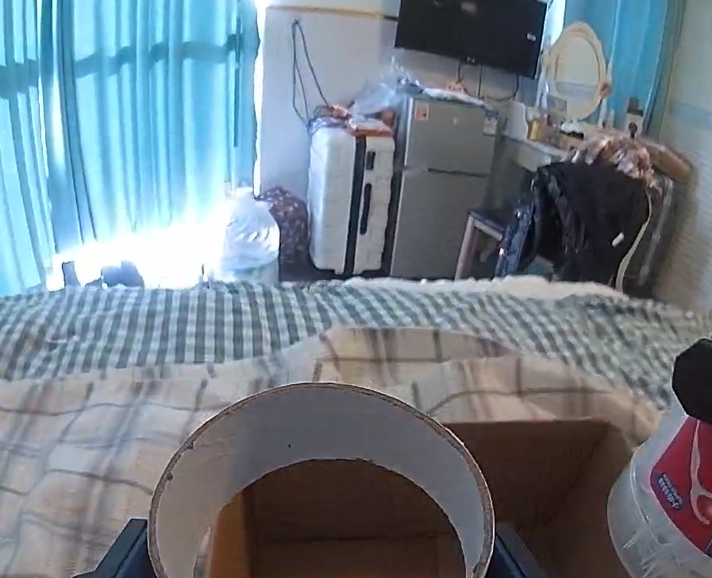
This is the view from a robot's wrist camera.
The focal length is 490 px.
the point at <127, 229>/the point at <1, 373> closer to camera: The point at <1, 373>.
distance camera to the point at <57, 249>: 200 cm.
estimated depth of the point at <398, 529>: 28 cm.
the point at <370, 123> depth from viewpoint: 188 cm.
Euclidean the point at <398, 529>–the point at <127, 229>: 229 cm.
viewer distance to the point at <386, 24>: 198 cm.
